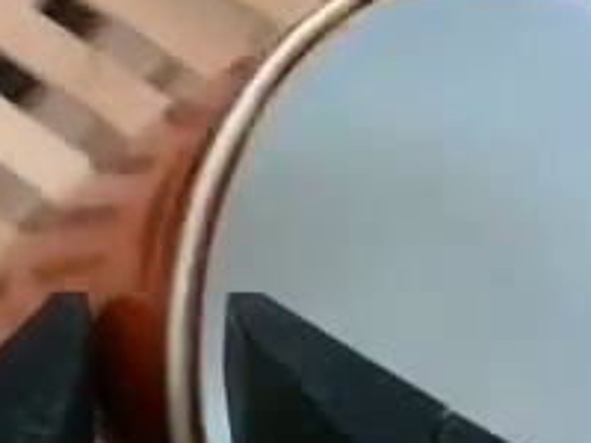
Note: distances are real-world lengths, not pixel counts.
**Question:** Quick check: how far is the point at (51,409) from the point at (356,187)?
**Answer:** About 6.1 centimeters

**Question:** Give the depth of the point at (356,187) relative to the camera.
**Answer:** About 12.5 centimeters

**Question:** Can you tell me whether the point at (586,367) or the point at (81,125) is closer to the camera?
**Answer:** The point at (586,367)

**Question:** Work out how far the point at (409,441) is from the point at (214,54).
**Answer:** About 20.5 centimeters

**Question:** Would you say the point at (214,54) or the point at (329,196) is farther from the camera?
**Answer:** The point at (214,54)

